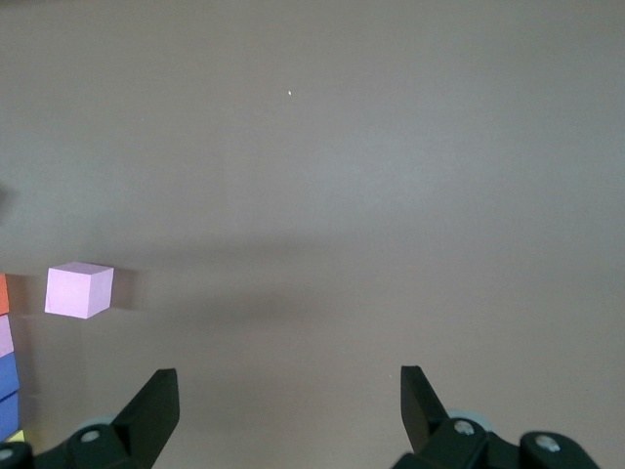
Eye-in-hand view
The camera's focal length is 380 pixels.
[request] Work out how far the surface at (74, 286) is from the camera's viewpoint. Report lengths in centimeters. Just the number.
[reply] 51.6
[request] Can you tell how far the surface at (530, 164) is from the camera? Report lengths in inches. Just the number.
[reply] 21.7
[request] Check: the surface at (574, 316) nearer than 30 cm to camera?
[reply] no
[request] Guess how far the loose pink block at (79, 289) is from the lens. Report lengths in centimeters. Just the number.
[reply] 51.7
